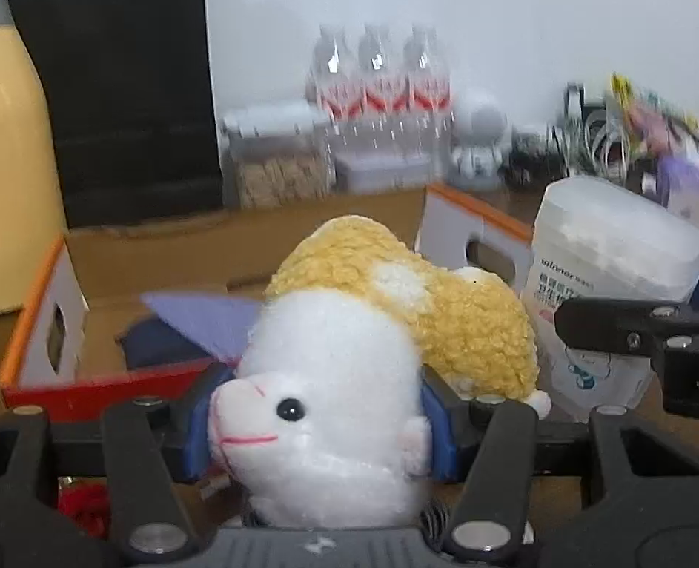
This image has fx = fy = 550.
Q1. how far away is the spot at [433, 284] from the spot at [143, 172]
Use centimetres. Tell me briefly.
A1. Around 47.8 centimetres, point to point.

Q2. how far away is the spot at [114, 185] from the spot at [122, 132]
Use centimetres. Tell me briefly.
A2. Around 5.9 centimetres, point to point.

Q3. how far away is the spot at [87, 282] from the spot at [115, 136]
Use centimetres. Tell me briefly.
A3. Around 19.7 centimetres, point to point.

